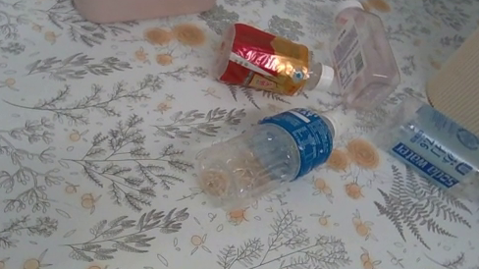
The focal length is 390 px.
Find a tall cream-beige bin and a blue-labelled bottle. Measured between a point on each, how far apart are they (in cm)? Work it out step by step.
Tall cream-beige bin: pixel (469, 89), depth ≈ 45.6 cm
Blue-labelled bottle: pixel (247, 167), depth ≈ 38.0 cm
Offset in the image plane ≈ 29.0 cm
Depth offset = 45.6 - 38.0 = 7.6 cm
Distance = √(offset in the image plane² + depth offset²) = √(29.0² + 7.6²) = 30.0 cm
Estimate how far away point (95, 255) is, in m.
0.31
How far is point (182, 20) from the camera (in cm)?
49.0
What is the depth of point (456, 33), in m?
0.65
